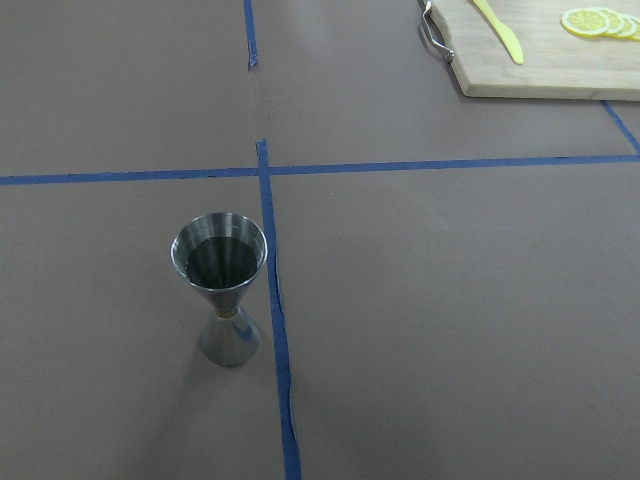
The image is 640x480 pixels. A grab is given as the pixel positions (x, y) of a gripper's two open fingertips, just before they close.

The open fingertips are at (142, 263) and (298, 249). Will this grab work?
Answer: Yes

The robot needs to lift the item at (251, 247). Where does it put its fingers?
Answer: [[158, 287], [285, 268]]

